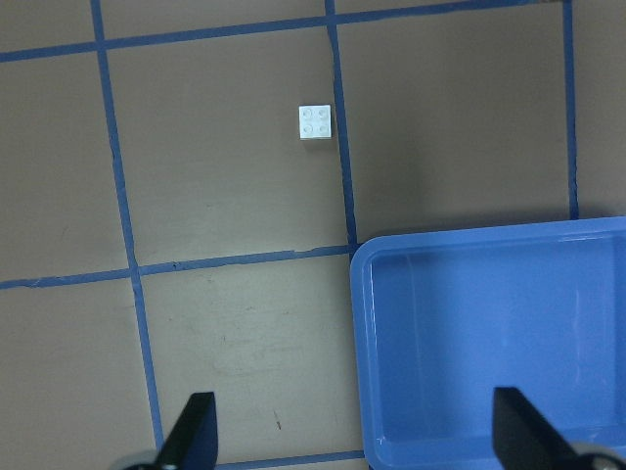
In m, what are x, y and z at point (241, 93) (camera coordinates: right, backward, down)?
(-0.078, -0.476, -0.150)

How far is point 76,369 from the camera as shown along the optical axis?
51.0cm

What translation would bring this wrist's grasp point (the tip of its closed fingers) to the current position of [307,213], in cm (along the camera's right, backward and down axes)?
(-2.1, -33.0, -8.2)

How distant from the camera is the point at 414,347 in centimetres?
50.5

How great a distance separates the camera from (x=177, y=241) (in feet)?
1.62

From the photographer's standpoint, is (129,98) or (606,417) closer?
(129,98)

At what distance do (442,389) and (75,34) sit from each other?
1.797 feet

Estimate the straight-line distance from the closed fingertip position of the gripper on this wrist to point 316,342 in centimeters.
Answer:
35.1

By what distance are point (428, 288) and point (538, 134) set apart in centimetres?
20.0

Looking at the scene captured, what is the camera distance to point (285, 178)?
486 millimetres

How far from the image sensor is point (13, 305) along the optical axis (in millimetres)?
502

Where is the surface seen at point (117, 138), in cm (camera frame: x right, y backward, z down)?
(-21.0, -48.1, -10.4)

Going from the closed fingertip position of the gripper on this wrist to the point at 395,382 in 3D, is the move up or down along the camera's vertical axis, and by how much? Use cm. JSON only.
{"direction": "down", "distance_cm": 10.6}

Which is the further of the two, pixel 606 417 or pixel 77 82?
pixel 606 417

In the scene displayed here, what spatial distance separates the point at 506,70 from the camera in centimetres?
47.4

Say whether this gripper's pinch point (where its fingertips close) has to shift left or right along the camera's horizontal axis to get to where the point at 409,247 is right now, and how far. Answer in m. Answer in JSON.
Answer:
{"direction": "right", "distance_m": 0.083}

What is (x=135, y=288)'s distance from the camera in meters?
0.50

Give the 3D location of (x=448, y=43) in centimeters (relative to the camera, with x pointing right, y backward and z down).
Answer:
(13.8, -47.1, -20.1)

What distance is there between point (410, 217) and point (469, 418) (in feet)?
0.78

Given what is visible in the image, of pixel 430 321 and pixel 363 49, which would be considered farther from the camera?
pixel 430 321

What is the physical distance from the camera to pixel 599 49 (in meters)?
0.47

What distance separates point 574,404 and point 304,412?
1.002 feet

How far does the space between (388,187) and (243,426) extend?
12.40 inches

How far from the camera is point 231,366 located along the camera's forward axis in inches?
20.05

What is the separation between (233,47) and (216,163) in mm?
120
